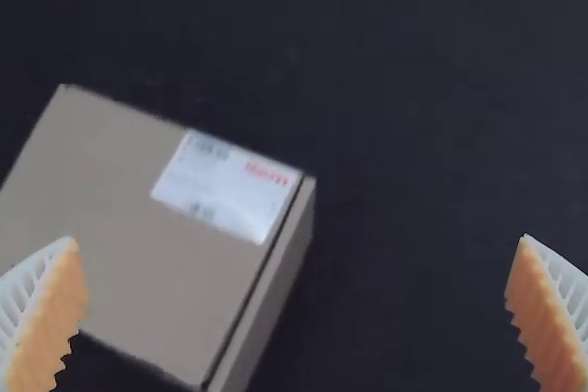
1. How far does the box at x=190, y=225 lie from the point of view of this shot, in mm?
307 mm
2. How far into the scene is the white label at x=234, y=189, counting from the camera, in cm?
31.5 cm
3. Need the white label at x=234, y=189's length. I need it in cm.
6.8 cm
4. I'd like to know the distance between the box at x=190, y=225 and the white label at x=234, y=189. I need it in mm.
31 mm
